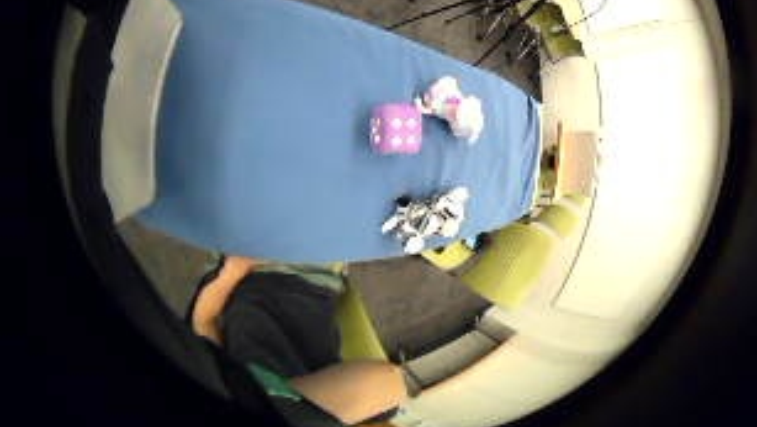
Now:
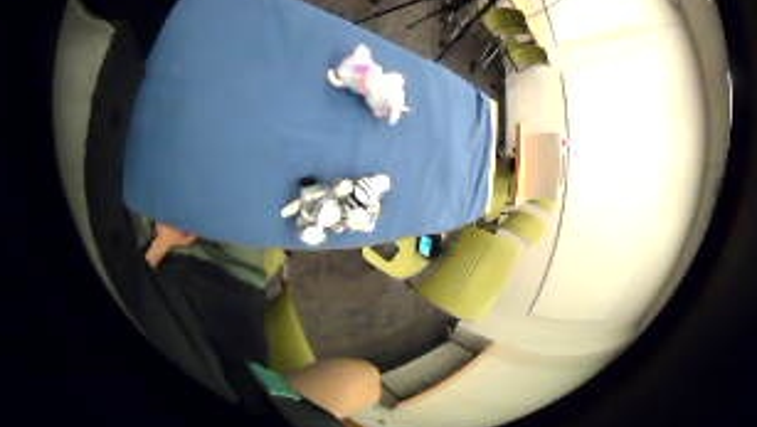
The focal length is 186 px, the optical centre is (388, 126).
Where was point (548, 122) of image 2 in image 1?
[583, 116]
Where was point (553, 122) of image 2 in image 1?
[588, 117]
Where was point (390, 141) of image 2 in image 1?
[465, 156]
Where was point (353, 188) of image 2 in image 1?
[446, 202]
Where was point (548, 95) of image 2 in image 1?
[583, 86]
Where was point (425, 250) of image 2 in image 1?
[471, 243]
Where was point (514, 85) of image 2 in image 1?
[549, 76]
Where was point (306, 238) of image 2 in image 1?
[409, 247]
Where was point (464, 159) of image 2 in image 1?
[518, 164]
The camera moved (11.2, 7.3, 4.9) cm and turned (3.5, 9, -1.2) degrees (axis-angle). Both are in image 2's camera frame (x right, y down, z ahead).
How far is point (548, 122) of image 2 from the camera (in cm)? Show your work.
Same point in image 1: (583, 116)
Lens distortion: too large to triangulate
Estimated depth ≈ 190.4 cm
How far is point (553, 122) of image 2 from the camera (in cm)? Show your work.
Same point in image 1: (588, 117)
Lens distortion: too large to triangulate
Estimated depth ≈ 184.6 cm
